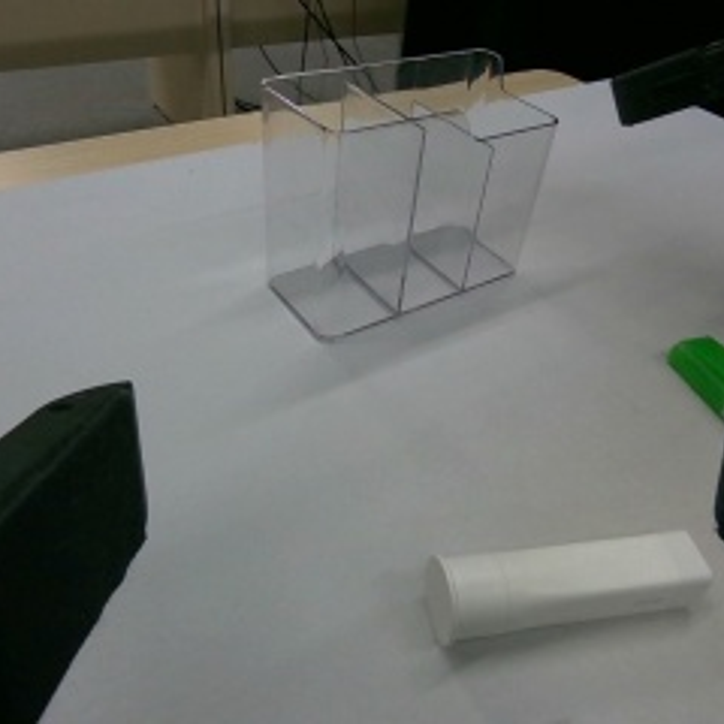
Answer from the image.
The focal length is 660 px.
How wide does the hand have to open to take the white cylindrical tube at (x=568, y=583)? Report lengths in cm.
I'd say 2.4 cm.
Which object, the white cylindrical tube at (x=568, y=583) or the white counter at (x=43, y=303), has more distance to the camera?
The white counter is farther.
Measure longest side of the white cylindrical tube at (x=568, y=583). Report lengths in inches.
I'd say 3.5 in.
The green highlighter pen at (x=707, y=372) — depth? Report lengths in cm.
That's 29.5 cm.
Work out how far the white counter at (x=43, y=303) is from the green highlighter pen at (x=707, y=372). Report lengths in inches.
Around 12.2 in, point to point.
